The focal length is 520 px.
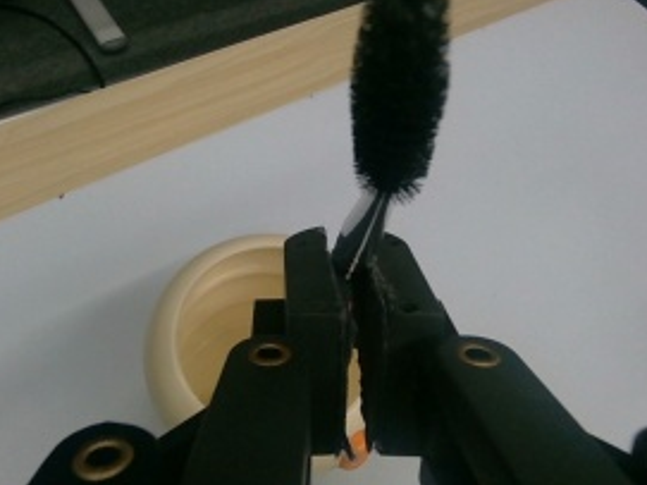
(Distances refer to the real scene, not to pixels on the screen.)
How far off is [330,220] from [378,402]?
0.891ft

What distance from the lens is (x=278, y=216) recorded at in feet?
1.14

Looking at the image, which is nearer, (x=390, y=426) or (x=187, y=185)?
(x=390, y=426)

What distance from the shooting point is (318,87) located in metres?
0.44

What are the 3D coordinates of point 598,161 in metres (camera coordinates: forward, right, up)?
(0.425, 0.219, 0.065)

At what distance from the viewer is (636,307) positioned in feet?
1.19

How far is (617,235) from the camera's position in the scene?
1.283ft

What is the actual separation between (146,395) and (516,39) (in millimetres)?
436

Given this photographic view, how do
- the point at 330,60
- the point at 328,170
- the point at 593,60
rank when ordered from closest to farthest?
1. the point at 328,170
2. the point at 330,60
3. the point at 593,60

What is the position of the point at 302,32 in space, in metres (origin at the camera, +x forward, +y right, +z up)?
(0.469, -0.020, 0.191)

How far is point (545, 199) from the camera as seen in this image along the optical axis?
39.6cm

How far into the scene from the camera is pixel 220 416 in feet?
0.20

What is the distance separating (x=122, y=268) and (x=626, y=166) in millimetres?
392

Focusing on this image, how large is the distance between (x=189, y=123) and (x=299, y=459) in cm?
37.6

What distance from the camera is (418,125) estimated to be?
0.264 ft

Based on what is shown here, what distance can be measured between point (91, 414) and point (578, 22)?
21.20 inches

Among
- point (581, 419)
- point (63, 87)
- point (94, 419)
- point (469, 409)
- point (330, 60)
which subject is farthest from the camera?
point (63, 87)

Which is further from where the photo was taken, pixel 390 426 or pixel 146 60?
pixel 146 60

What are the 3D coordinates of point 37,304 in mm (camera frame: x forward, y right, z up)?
(289, -165, -36)

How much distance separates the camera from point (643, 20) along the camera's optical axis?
533mm

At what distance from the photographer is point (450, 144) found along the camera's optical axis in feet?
1.33
